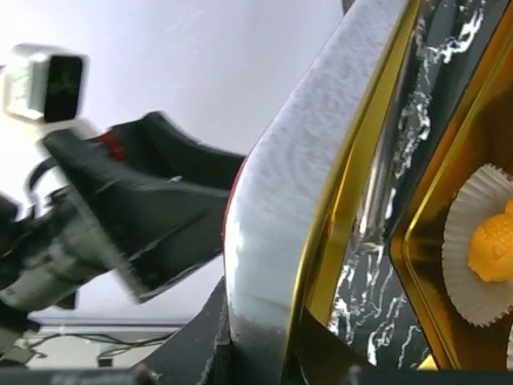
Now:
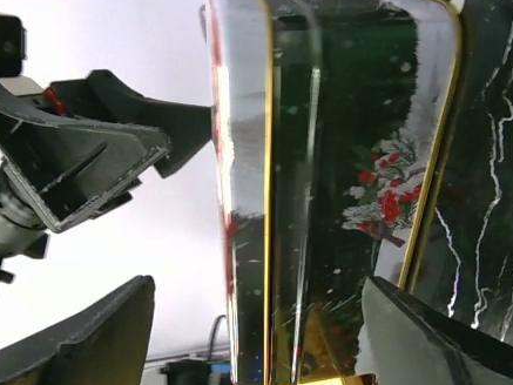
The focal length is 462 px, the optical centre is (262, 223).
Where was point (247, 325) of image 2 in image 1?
moved
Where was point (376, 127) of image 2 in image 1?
out of view
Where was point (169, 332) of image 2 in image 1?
[180, 301]
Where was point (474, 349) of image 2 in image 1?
on the gripper
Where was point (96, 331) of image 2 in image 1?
on the gripper
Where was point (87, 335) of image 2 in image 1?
on the gripper
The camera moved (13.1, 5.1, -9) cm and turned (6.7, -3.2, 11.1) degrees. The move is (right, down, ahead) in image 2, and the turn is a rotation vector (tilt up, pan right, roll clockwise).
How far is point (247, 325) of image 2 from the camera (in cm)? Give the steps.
Same point in image 1: it moved, so can't triangulate
Depth ≈ 18.7 cm
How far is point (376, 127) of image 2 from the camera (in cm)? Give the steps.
Same point in image 1: out of view, so can't triangulate
Depth ≈ 14.0 cm
